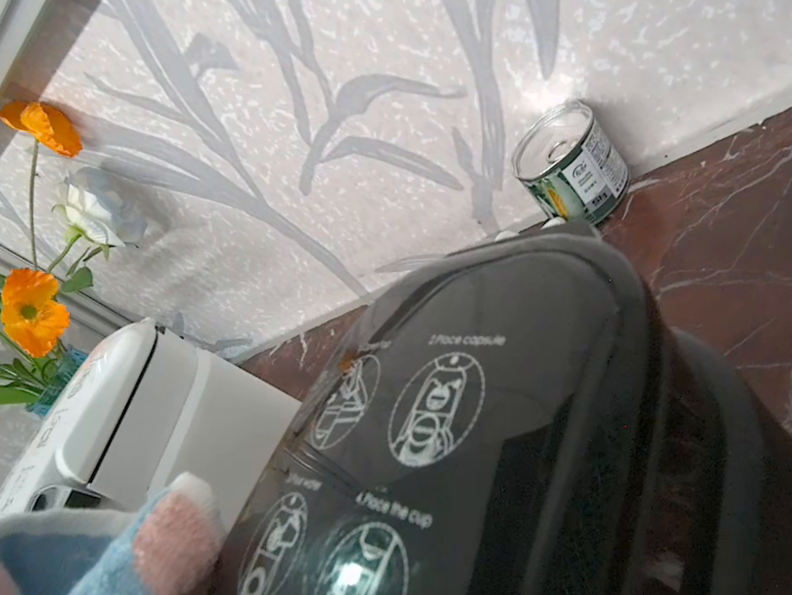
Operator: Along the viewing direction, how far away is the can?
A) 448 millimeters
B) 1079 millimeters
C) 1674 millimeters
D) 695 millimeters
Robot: A
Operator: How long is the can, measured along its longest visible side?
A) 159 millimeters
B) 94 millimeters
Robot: B
